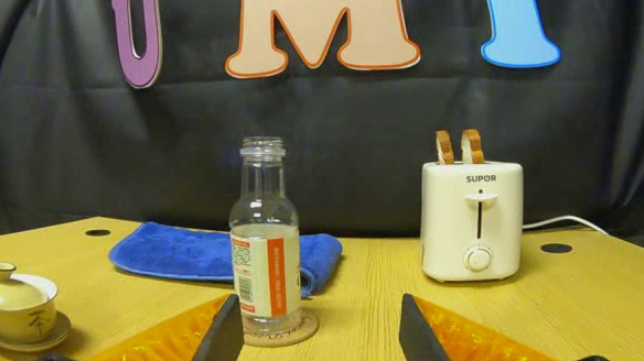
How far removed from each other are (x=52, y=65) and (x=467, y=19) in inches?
41.79

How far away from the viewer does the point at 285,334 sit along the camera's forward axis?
0.975 ft

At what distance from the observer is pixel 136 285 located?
396 mm

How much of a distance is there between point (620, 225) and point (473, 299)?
49.2cm

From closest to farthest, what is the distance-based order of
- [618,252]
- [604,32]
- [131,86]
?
[618,252], [604,32], [131,86]

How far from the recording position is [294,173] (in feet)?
2.20

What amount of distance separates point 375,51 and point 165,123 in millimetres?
472

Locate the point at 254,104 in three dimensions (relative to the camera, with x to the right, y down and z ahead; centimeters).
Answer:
(-13.3, -16.7, 65.9)

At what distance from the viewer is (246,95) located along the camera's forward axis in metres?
0.66

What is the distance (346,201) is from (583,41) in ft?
1.98

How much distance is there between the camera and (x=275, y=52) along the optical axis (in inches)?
24.76

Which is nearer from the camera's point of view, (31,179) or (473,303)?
(473,303)

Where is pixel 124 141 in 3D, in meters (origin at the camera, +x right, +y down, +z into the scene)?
(-0.467, -0.095, 0.732)

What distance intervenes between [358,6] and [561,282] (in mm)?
618

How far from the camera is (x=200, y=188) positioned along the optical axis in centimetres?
72.3

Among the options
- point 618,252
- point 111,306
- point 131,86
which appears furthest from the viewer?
point 131,86

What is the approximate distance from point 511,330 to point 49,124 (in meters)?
1.10

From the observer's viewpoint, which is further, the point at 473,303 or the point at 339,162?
the point at 339,162

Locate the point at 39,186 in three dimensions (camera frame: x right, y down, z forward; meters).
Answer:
(-0.803, 0.043, 0.761)

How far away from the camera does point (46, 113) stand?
0.74 metres

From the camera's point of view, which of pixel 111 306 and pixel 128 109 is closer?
pixel 111 306

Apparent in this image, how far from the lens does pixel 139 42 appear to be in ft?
2.19

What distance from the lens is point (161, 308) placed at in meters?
0.34
